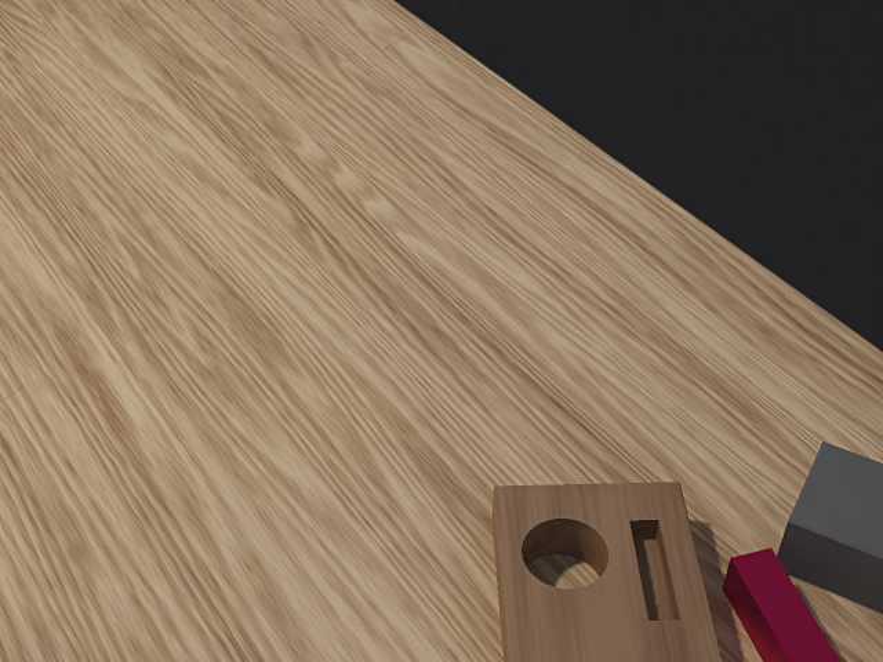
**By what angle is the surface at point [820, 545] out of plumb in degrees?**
0

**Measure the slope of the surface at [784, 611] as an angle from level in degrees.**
0

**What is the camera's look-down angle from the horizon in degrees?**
42

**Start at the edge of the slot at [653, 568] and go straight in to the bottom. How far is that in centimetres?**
0.9

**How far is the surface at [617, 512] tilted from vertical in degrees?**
90

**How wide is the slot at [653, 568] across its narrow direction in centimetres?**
1.0

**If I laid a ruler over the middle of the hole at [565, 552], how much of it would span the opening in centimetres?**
2.9

